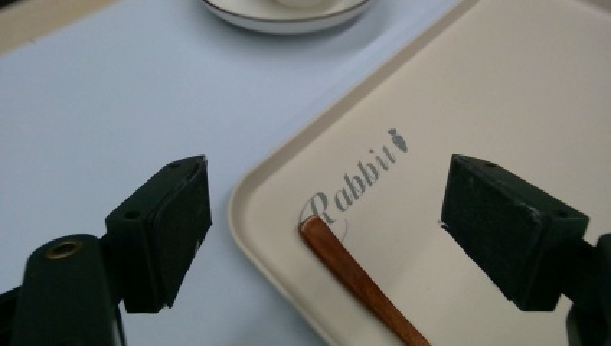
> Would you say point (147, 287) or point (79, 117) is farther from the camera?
Of point (147, 287) and point (79, 117), the more distant from the viewpoint is point (79, 117).
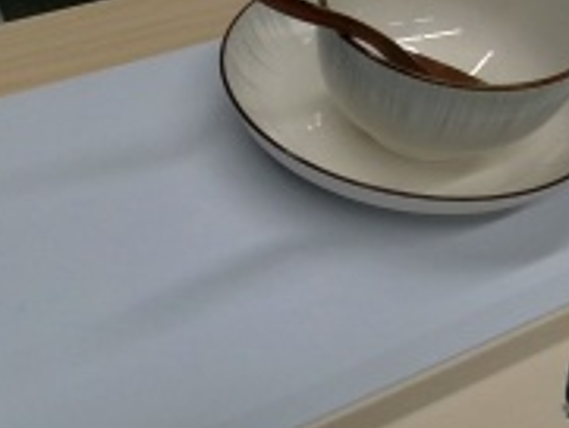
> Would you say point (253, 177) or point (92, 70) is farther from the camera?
Of point (253, 177) and point (92, 70), the more distant from the viewpoint is point (92, 70).
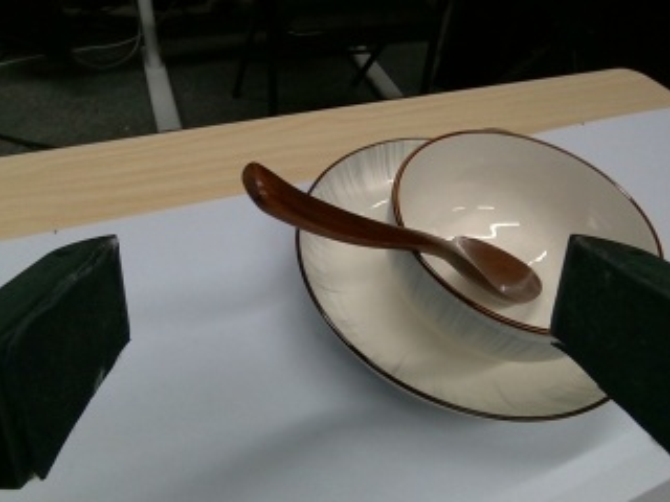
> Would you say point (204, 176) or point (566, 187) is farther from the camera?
Of point (204, 176) and point (566, 187), the more distant from the viewpoint is point (204, 176).
